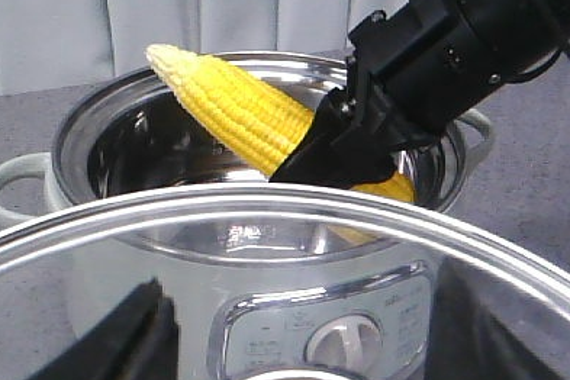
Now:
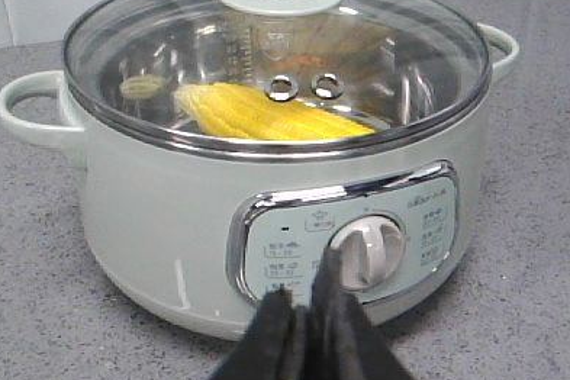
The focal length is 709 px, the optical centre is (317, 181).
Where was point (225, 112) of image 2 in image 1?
hidden
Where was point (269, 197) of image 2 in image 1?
[249, 299]
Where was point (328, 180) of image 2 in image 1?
[308, 283]
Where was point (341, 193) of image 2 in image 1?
[320, 295]
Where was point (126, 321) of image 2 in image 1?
out of view
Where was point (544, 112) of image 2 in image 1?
[520, 175]
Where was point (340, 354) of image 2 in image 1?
on the gripper
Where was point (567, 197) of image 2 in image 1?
hidden
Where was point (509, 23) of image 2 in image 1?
hidden
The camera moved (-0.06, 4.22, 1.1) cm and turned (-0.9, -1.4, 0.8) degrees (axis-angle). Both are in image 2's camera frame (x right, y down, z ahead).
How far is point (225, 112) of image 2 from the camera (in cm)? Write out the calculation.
Match in image 1: hidden, so can't triangulate
Estimated depth ≈ 44.1 cm
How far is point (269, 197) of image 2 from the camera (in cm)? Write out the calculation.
Match in image 1: (249, 299)
Lens distortion: small
Without the rotation = (249, 299) rotated by (0.9, 1.4, -0.8) degrees = (268, 288)
Parallax in y = 288 - 197 = 91 px
Pixels from centre = 288 - 181 = 107 px
Depth = (focal length * move down - pixels from centre * move ahead) / parallax = (709 * 4.22 - 107 * 1.1) / 91 = (2991.98 - 117.7) / 91 = 2874.28 / 91 = 31.6 cm
